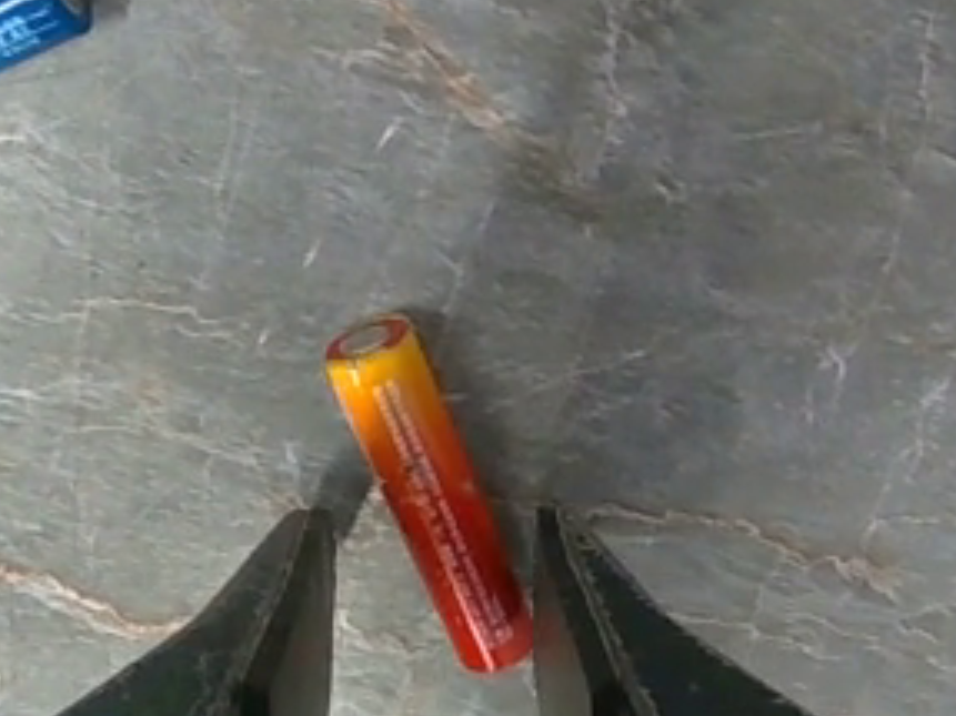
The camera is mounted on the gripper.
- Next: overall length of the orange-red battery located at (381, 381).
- Approximately 44 millimeters
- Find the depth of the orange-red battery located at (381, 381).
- Approximately 136 millimeters
